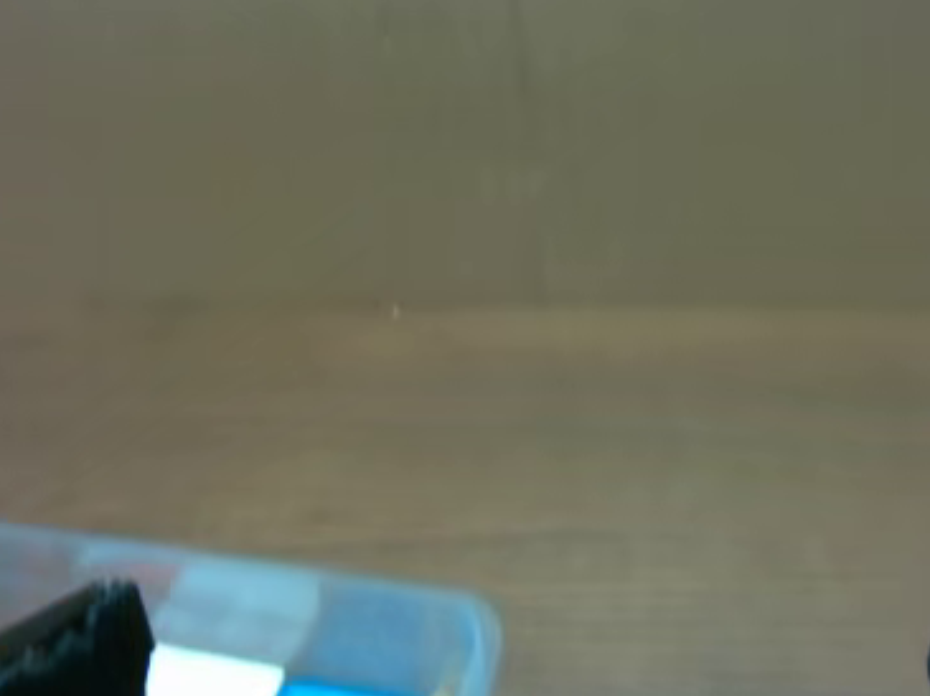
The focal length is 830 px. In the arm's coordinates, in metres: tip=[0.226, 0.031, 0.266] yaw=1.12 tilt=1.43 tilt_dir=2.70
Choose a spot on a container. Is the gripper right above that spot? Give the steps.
Container: pixel (364, 633)
Spot straight below the gripper: below the picture
Gap right in the picture ≈ -0.089 m
Gap up in the picture ≈ 0.166 m
Picture right, in the arm's axes = (cos(yaw), sin(yaw)) = (cos(1.12), sin(1.12)) = (0.436, 0.900)
Picture up, in the arm's axes = (-sin(yaw), cos(yaw)) = (-0.900, 0.436)
Move = gap right · picture right + gap up · picture up = -0.089 · (0.436, 0.900) + 0.166 · (-0.900, 0.436) = (-0.188, -0.008) m
Target = tip + move = (0.226, 0.031) + (-0.188, -0.008) = (0.038, 0.023) m
Distance to move = √((-0.188)² + (-0.008)²) = 0.188 m
Lined up (within 0.02 m)? 0.188 ≥ 0.02, so no
